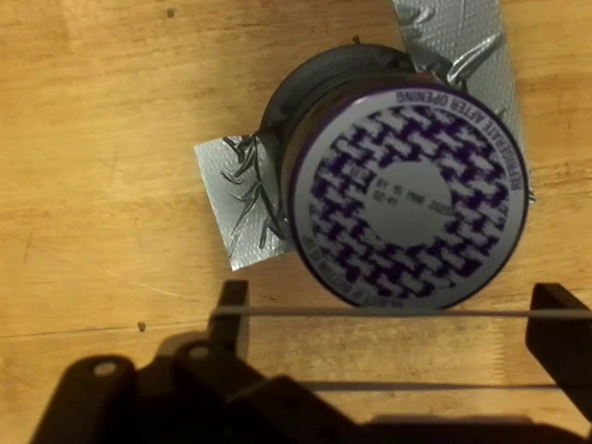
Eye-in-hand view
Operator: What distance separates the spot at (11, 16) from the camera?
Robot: Around 25.5 centimeters
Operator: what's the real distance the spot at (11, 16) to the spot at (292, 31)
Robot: Around 13.6 centimeters
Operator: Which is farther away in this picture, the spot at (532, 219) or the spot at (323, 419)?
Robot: The spot at (532, 219)
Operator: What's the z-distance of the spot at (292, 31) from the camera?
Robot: Around 25.4 centimeters
